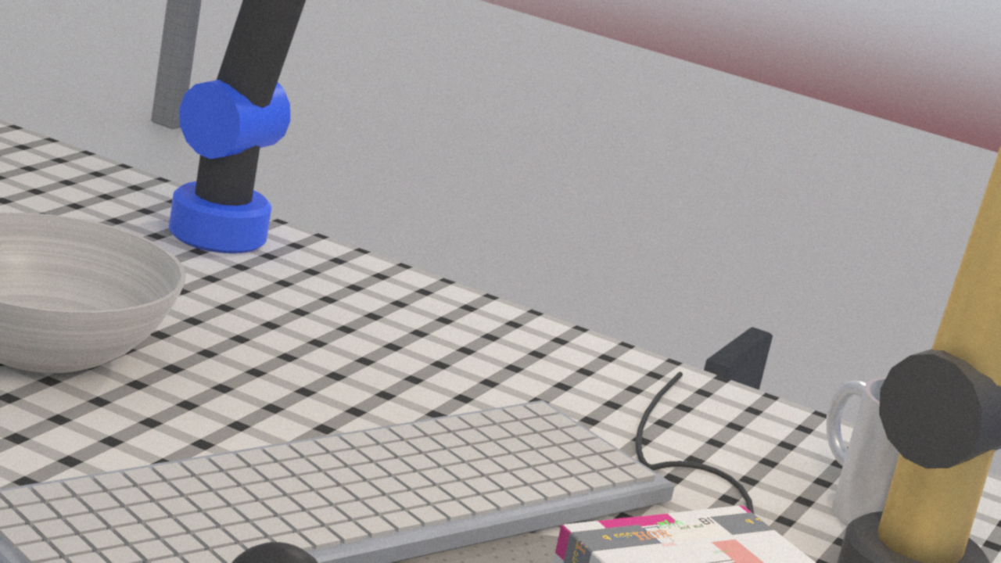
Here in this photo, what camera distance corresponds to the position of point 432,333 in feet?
4.804

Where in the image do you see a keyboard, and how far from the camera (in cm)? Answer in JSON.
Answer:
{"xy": [338, 494], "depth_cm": 114.8}

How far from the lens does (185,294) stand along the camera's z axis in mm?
1445

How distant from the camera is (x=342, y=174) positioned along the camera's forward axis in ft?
13.687

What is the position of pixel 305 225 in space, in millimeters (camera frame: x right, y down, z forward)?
(-375, -108, 3825)

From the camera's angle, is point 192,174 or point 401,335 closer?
point 401,335

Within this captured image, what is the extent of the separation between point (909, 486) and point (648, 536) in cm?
20.5

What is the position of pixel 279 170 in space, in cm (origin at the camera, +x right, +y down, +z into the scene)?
(-45.8, -23.1, 412.1)

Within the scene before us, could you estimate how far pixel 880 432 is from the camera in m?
1.256

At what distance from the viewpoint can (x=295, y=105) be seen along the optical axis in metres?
4.598

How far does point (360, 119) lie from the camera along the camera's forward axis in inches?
180.97

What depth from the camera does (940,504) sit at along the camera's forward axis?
45.68 inches

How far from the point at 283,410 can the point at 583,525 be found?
31.2cm

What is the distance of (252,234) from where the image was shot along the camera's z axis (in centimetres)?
154.2

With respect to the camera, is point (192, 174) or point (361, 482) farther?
point (192, 174)

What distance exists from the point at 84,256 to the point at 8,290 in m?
0.056

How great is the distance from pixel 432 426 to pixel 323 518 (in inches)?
6.33

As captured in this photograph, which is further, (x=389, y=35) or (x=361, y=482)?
(x=389, y=35)
